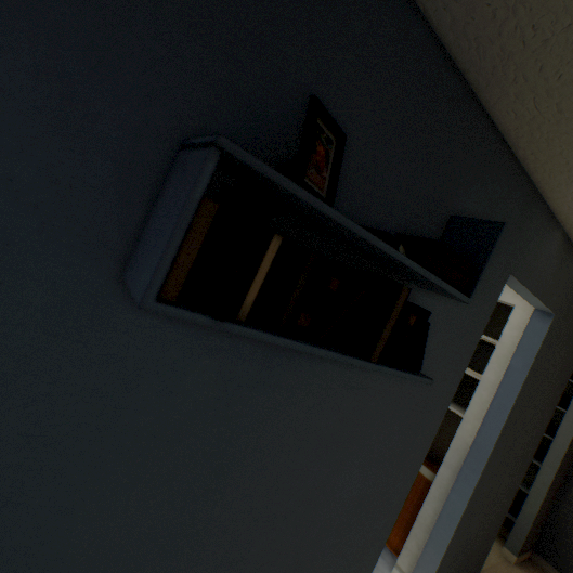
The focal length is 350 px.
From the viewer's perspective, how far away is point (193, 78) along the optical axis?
2.27 ft

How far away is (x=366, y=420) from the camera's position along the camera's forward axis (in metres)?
1.38

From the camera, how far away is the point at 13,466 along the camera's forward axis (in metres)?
0.74

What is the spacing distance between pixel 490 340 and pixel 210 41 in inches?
108

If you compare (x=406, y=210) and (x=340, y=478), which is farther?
(x=340, y=478)

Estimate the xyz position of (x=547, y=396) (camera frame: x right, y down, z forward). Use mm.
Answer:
(1916, 801, 2555)

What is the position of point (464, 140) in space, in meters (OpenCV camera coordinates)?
(0.64, -0.53, 1.21)

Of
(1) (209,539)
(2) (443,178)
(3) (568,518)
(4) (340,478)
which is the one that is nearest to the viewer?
(1) (209,539)

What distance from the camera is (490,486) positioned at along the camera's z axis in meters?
2.41

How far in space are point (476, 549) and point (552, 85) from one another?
10.0 feet

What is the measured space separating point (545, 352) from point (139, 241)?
8.49ft

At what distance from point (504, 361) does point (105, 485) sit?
2.47m

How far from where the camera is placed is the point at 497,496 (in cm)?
256

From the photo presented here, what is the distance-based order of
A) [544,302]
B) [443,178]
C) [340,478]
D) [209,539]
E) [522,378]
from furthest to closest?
[522,378]
[544,302]
[340,478]
[443,178]
[209,539]

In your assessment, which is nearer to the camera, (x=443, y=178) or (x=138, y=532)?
(x=138, y=532)

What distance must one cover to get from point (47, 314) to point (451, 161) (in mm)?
1274

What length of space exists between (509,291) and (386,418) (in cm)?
167

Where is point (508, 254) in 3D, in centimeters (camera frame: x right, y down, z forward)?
(106, -16, 162)

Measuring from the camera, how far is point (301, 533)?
4.48 ft

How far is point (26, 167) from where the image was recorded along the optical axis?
600mm

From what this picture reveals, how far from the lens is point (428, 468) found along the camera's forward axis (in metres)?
2.75

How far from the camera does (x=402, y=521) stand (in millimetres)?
2787

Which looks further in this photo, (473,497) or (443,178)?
(473,497)
